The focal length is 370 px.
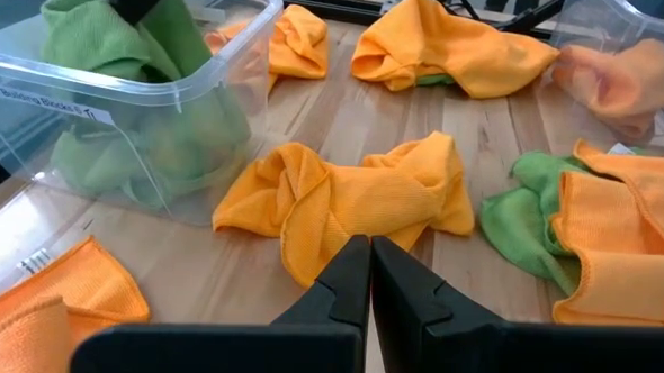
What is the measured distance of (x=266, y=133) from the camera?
1.386ft

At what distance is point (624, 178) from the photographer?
32.7cm

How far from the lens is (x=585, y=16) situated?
466 millimetres

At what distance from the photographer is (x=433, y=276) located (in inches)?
2.99

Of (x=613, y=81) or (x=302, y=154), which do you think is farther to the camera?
(x=613, y=81)

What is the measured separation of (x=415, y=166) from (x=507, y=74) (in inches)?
11.01

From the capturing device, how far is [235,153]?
349mm

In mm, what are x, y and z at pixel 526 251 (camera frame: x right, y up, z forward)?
(169, -56, 311)

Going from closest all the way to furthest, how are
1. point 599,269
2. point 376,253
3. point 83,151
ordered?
point 376,253, point 599,269, point 83,151

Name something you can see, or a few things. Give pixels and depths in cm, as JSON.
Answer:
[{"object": "twisted orange towel", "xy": [348, 193], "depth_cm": 31.5}]

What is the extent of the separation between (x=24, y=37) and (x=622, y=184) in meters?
0.569

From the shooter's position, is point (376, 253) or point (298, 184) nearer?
point (376, 253)

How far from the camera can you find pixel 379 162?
1.184ft

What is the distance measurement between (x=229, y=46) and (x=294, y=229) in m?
0.139

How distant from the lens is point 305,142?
0.421 metres

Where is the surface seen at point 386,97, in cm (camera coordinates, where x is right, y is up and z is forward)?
(7.5, 12.3, 50.1)

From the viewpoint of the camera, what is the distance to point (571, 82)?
0.518 m

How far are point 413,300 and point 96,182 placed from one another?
34.1cm
